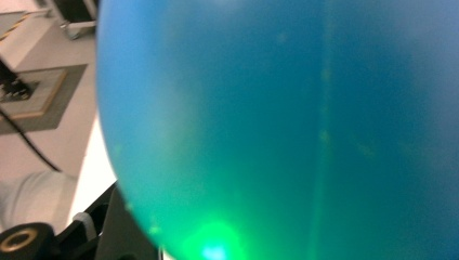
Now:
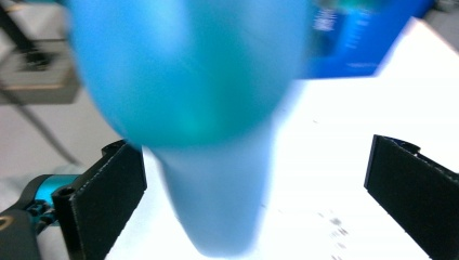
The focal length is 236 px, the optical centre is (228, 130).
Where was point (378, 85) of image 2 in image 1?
hidden
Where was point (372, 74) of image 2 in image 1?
hidden
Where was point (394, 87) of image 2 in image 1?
hidden
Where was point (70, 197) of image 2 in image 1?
on the gripper
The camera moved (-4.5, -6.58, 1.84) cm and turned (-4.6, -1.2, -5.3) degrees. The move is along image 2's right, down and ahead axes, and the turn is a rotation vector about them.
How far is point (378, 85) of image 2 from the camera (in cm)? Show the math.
In image 1: hidden, so can't triangulate
Estimated depth: about 37.3 cm
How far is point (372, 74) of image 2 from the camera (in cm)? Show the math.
In image 1: hidden, so can't triangulate
Estimated depth: about 37.7 cm
